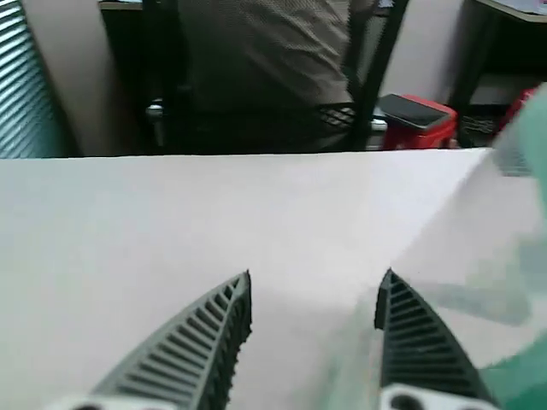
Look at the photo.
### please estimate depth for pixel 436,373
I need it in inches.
3.4

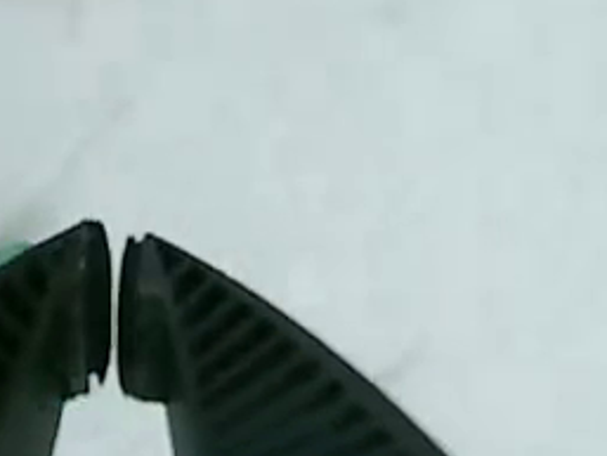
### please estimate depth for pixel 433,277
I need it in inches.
8.2

